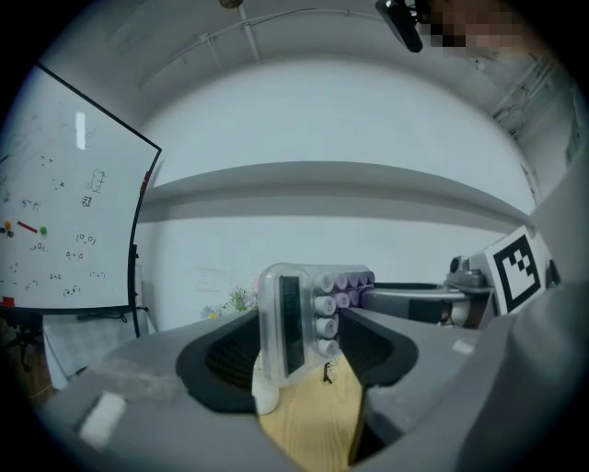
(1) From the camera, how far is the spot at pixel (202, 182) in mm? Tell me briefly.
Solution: Roughly 559mm from the viewpoint.
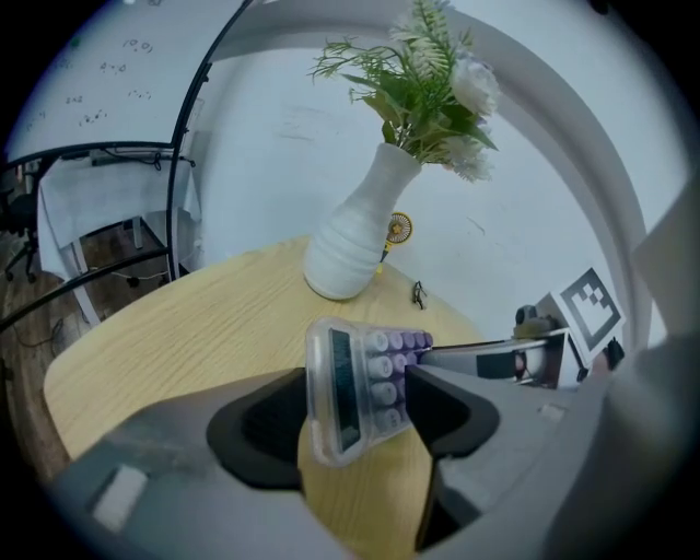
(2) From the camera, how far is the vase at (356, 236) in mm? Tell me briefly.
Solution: Roughly 173mm from the viewpoint.
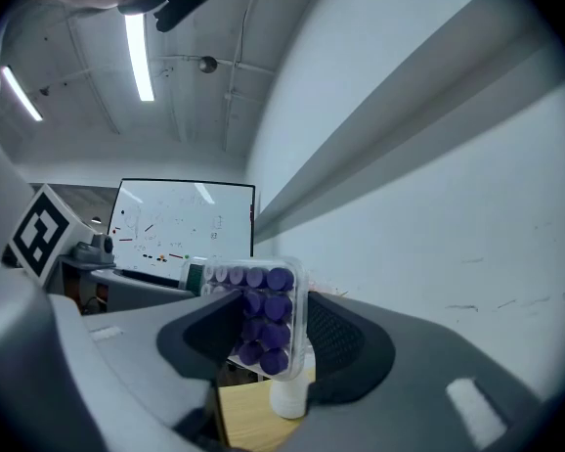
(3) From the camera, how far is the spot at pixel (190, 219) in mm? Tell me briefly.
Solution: Roughly 924mm from the viewpoint.
